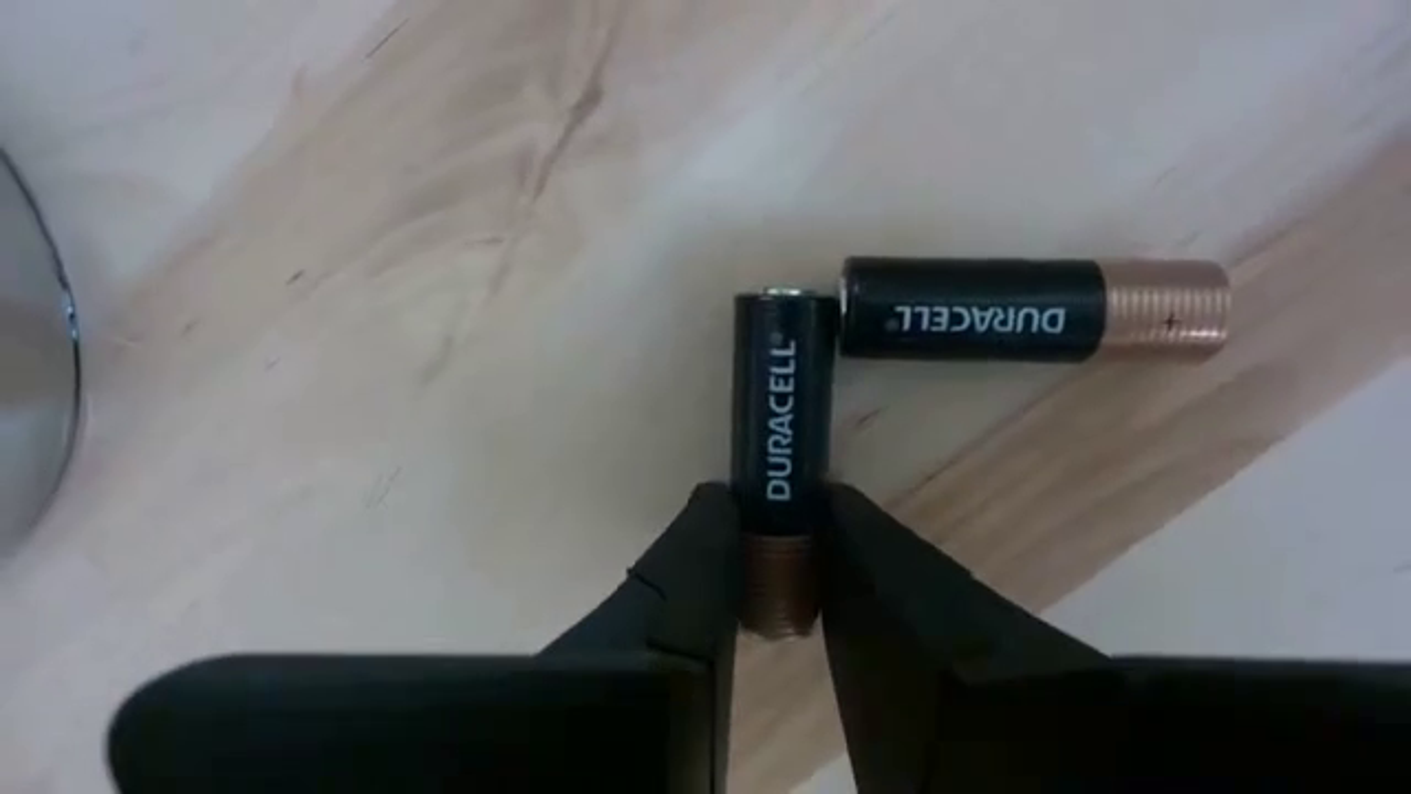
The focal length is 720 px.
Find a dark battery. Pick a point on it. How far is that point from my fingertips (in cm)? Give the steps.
Where the fingertips would meet: at (778, 529), depth ≈ 11.0 cm
Dark battery: at (1017, 309), depth ≈ 8.1 cm
Forward = object depth - fingertip depth = 8.1 - 11.0 = -2.9 cm
Right of the fingertips ≈ 2.4 cm
Down from the fingertips ≈ -3.0 cm
Distance = √(forward² + right² + down²) = √((-2.9)² + 2.4² + (-3.0)²) = 4.8 cm
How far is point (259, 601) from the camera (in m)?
0.10
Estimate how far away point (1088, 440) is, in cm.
9.3
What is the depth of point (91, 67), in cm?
8.9
